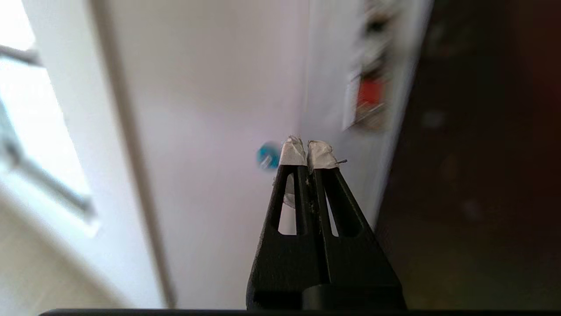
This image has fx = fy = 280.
**How far off is the spot at [56, 56] from whoever took this picture? (Unit: centimetres)**
78.8 cm

**How far are the spot at [18, 286] and the spot at [97, 152] from each other? (Unit: centimetres)**
142.7 cm

**Could you check if the spot at [18, 286] is closer to the camera than 300 cm?**
yes

**How far away from the viewer does the spot at [204, 267] sit? (Unit: centimetres)**
91.4 cm

**I want to know how far the spot at [204, 267] is from the spot at [56, 56]. (Unit: centimetres)**
75.9 cm

**what is distance of the spot at [97, 152] to the camera
(Unit: centimetres)**
91.2 cm

**In terms of depth, which comes first from the camera: the spot at [33, 286] or the spot at [173, 140]?**
the spot at [173, 140]

**Where along the depth axis is the spot at [53, 252], counting from the camera? (Unit: centimetres)**
183.9 cm

